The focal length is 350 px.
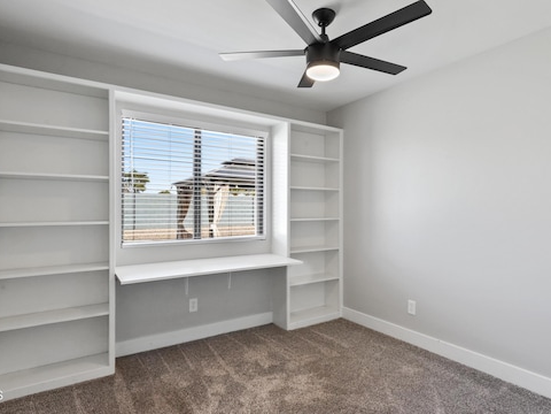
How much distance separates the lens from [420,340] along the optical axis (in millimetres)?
3111

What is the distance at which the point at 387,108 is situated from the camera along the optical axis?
3.50 meters

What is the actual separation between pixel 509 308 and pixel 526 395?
57 centimetres

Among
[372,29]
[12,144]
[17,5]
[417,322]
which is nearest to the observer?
[372,29]

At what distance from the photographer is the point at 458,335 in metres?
2.82

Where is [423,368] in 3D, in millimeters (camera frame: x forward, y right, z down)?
(2698, 1174, 1281)

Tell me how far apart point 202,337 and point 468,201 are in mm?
2723

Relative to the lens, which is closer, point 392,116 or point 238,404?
point 238,404

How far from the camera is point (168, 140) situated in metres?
3.35

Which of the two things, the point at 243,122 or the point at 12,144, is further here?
the point at 243,122

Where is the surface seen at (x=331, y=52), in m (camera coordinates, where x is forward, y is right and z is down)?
(2.04, 0.33, -0.91)

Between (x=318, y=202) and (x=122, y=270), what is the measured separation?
88.1 inches

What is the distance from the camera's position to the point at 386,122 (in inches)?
138

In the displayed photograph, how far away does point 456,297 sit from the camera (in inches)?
112

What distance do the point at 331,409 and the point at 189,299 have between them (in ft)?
5.70

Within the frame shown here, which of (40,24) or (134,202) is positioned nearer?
(40,24)

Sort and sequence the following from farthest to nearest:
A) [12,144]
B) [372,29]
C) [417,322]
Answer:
[417,322] → [12,144] → [372,29]

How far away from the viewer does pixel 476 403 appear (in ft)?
7.21

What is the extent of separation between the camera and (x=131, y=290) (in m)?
3.16

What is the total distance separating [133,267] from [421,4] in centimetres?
281

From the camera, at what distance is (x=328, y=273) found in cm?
414

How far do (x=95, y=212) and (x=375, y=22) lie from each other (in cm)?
248

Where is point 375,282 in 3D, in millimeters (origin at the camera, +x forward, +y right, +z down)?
(3622, 1065, 794)
